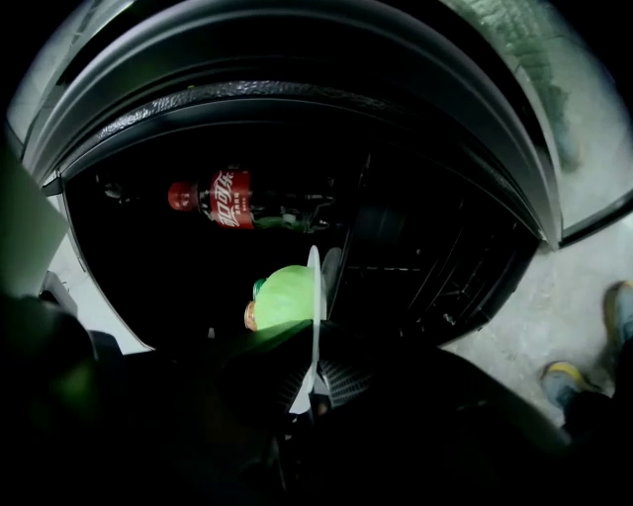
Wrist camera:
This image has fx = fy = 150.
What depth does the camera see pixel (313,220) at?
Answer:
11.2 cm
what depth is pixel (227,199) at
Answer:
9.1 cm
Based on this photo, what's the distance between pixel (227,199) and pixel (313,220)?
Answer:
6.3 cm
